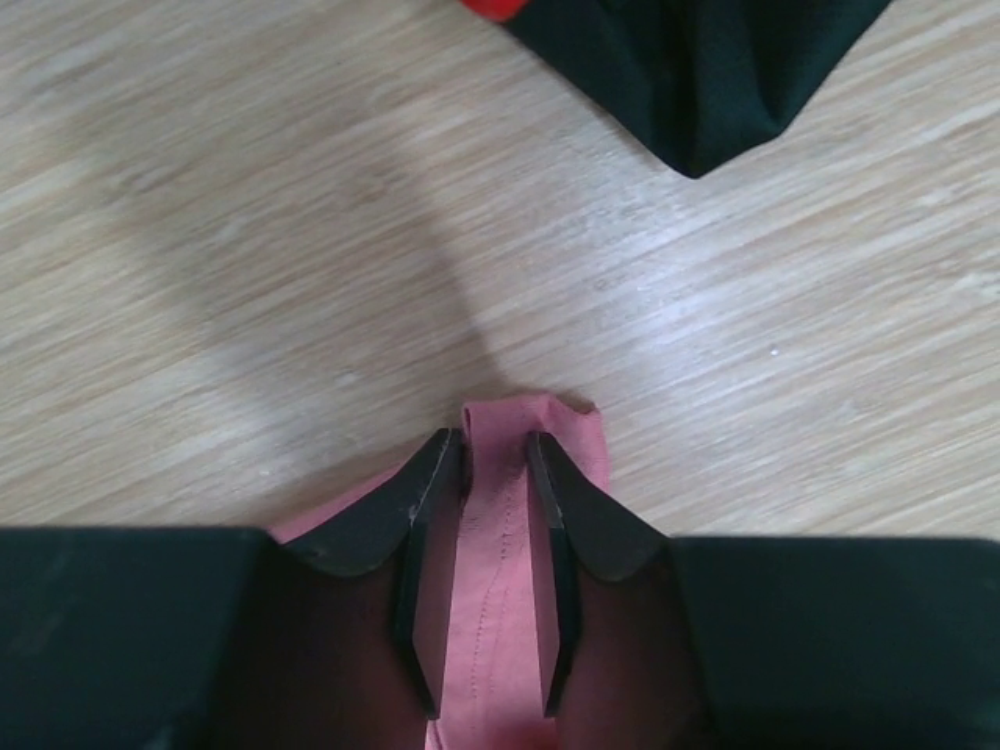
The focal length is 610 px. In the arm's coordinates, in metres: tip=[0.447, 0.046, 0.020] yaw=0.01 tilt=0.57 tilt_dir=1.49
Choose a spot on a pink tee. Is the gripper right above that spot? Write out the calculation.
Pink tee: pixel (503, 516)
Spot straight below the gripper: (490, 445)
Error right in the image ≈ 0.004 m
Error up in the image ≈ -0.023 m
Image right, in the arm's axes = (cos(yaw), sin(yaw)) = (cos(0.01), sin(0.01)) = (1.000, 0.010)
Image up, in the arm's axes = (-sin(yaw), cos(yaw)) = (-0.010, 1.000)
Move = error right * image right + error up * image up = 0.004 * (1.000, 0.010) + (-0.023) * (-0.010, 1.000) = (0.004, -0.023) m
New position = tip + move = (0.447, 0.046) + (0.004, -0.023) = (0.451, 0.023) m
Distance to move = sqrt(0.004^2 + (-0.023)^2) = 0.023 m
Lined up (within 0.02 m)? 0.023 >= 0.02, so no
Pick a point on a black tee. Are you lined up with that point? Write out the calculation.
Black tee: pixel (688, 63)
Spot straight below the gripper: (490, 445)
Error right in the image ≈ 0.034 m
Error up in the image ≈ 0.083 m
Image right, in the arm's axes = (cos(yaw), sin(yaw)) = (cos(0.01), sin(0.01)) = (1.000, 0.010)
Image up, in the arm's axes = (-sin(yaw), cos(yaw)) = (-0.010, 1.000)
Move = error right * image right + error up * image up = 0.034 * (1.000, 0.010) + 0.083 * (-0.010, 1.000) = (0.033, 0.083) m
New position = tip + move = (0.447, 0.046) + (0.033, 0.083) = (0.480, 0.129) m
Distance to move = sqrt(0.033^2 + 0.083^2) = 0.089 m
Lined up (within 0.02 m)? 0.089 >= 0.02, so no
